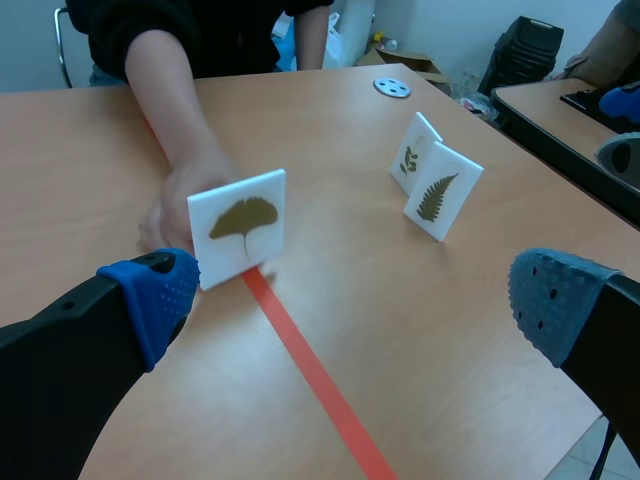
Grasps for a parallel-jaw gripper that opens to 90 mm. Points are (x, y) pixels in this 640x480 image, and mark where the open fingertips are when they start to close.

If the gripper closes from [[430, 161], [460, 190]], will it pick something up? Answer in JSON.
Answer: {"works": false, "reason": "finger_hits_object"}

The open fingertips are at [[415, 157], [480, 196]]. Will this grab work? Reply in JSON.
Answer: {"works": true}

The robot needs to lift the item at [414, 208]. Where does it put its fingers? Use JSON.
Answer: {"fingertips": [[415, 158], [478, 197]]}

